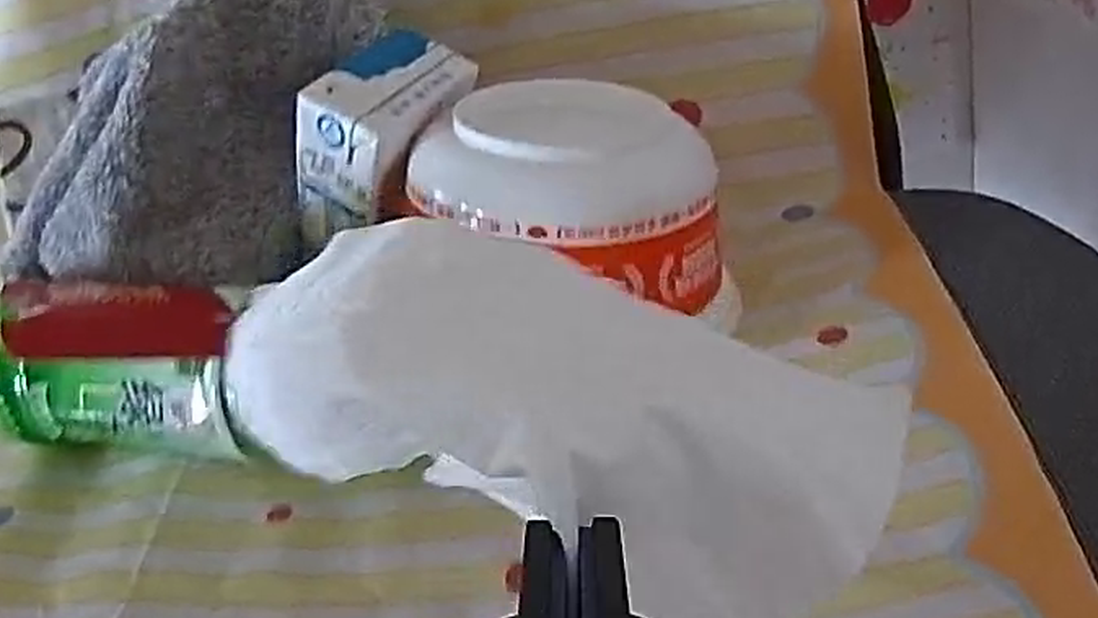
<question>To head to the grey cloth near (186, 142), should the green plastic bottle near (80, 395) move down or up in the image?</question>
<answer>Up</answer>
<question>The green plastic bottle near (80, 395) is fixed in place; which horizontal direction should the small milk carton near (373, 142) be shifted to reach it?</question>
<answer>Left</answer>
<question>Horizontal direction for moving the small milk carton near (373, 142) to the grey cloth near (186, 142)? (left/right)</question>
<answer>Left</answer>
<question>On the screen, to get to the green plastic bottle near (80, 395), which vertical direction does the small milk carton near (373, 142) need to take?</question>
<answer>Down</answer>
